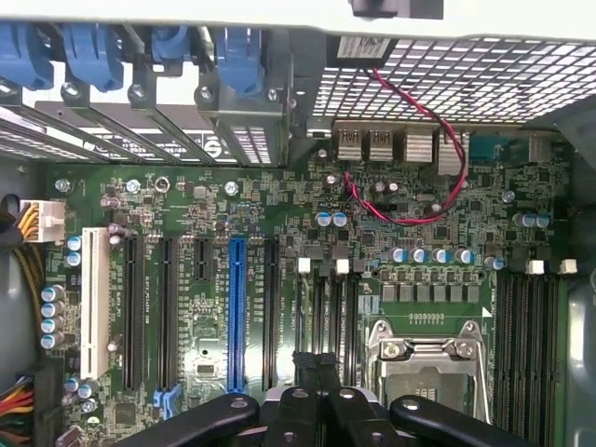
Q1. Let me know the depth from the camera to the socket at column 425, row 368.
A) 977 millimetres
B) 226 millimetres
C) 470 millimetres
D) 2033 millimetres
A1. B) 226 millimetres

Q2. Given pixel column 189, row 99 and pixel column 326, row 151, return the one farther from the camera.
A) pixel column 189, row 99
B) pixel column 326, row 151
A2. B) pixel column 326, row 151

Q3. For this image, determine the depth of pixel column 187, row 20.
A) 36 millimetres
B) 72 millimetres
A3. B) 72 millimetres

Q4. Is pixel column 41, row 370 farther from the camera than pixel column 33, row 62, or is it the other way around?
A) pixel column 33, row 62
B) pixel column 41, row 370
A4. B) pixel column 41, row 370

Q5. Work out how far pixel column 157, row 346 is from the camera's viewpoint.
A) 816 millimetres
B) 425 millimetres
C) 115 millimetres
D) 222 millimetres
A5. D) 222 millimetres

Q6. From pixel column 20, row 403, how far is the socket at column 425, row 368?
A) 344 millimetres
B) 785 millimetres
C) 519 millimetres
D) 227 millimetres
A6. D) 227 millimetres

